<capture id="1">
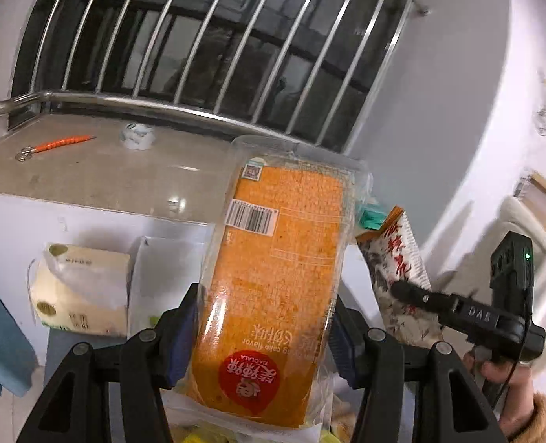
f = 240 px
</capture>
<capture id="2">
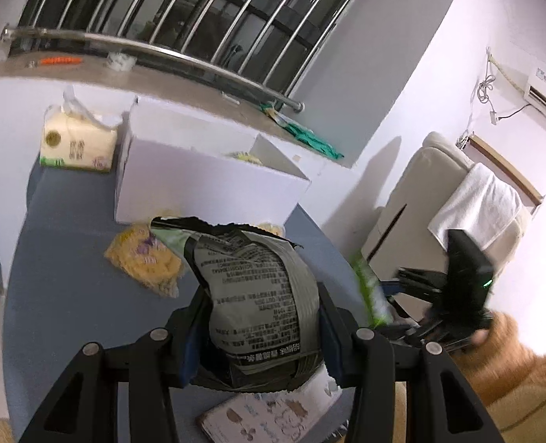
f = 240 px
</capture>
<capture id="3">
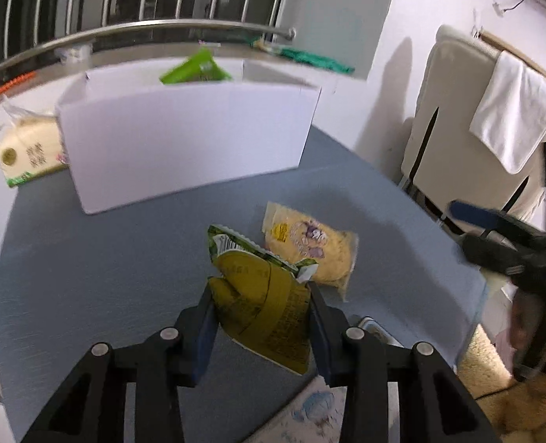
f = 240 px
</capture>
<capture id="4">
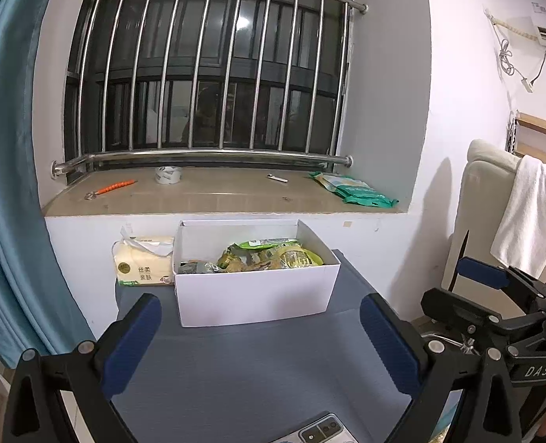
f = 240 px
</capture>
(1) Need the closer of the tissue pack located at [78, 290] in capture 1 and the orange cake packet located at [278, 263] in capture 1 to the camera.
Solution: The orange cake packet.
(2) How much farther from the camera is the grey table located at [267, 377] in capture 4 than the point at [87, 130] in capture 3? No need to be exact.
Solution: 164 mm.
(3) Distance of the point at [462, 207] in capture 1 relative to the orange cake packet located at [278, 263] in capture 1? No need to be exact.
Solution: 835 mm.
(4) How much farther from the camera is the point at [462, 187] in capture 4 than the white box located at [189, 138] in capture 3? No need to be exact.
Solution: 401 mm.
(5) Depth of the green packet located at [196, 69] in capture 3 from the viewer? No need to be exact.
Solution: 254 mm.
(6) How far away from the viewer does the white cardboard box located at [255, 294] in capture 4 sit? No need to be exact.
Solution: 384 mm.
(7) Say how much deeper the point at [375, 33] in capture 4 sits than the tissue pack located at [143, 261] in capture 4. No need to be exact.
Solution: 346 mm.
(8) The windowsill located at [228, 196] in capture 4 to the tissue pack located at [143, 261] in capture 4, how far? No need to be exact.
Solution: 331 mm.
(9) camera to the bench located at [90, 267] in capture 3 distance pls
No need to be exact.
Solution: 159 mm.
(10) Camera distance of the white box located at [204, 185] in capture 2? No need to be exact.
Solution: 296 mm.
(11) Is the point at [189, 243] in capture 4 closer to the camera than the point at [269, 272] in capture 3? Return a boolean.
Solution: False
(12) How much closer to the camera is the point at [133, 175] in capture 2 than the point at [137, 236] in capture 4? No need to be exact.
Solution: 291 mm.
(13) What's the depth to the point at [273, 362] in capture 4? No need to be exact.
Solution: 336 mm.
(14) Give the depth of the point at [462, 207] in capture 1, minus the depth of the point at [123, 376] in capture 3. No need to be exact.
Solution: 572 mm.
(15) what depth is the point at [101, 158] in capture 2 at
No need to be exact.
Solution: 298 mm.
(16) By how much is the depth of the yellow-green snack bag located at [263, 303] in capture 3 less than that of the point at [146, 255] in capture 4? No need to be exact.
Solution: 331 mm.
